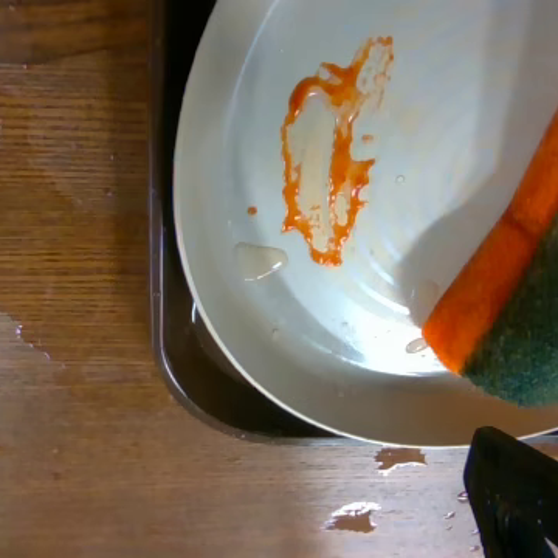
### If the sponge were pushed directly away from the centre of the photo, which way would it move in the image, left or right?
Right.

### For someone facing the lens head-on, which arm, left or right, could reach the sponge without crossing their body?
Left.

